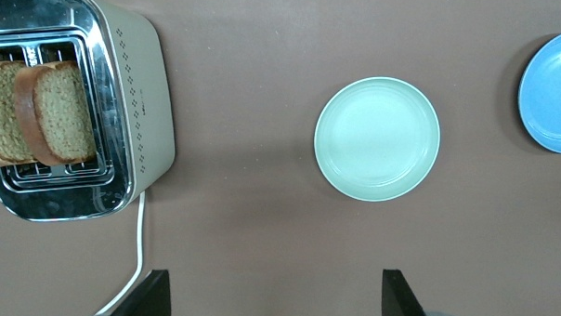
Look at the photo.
If I add a logo on one half, which half makes it overlap the plate at (376, 138), right or left?
(a) right
(b) left
-> a
If a perception system reported the toaster's side relative to the gripper in the camera view without error, which side would it report, right or left?
(a) right
(b) left
-> b
